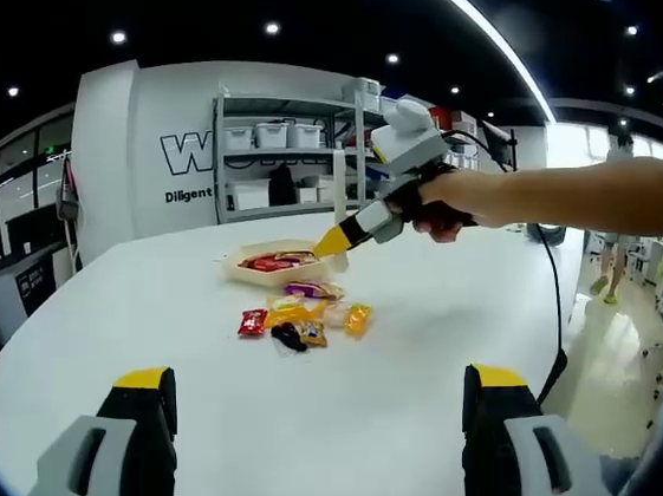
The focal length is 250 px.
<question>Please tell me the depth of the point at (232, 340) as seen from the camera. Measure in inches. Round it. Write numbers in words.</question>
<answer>Nine inches</answer>
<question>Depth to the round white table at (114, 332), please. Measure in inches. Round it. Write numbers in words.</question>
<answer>Nine inches</answer>
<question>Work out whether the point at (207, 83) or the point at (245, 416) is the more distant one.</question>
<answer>The point at (207, 83)</answer>
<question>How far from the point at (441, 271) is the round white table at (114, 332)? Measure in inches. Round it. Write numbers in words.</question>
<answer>Twenty-one inches</answer>
